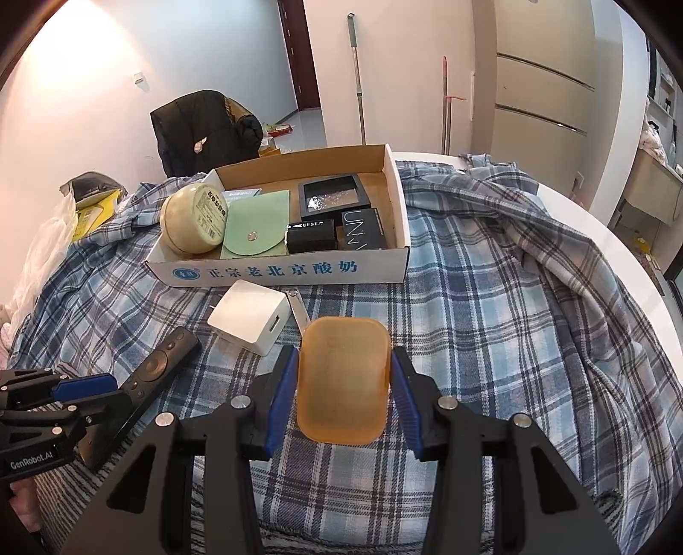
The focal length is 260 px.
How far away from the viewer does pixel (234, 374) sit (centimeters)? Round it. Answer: 17
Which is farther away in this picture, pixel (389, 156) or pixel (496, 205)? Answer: pixel (389, 156)
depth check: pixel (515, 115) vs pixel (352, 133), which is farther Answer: pixel (352, 133)
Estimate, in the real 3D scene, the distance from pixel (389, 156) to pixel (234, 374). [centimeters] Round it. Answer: 26
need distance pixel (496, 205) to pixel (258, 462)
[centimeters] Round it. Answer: 27
